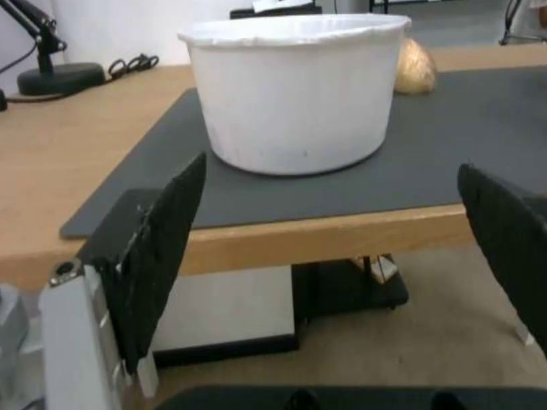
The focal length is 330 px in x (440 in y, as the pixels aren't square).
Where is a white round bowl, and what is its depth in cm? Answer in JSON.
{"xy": [295, 92], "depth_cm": 25.6}
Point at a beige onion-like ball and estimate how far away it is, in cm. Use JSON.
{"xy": [413, 68], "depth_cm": 48.4}
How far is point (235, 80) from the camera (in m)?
0.257
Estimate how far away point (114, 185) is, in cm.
29.7
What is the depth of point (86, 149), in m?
0.377
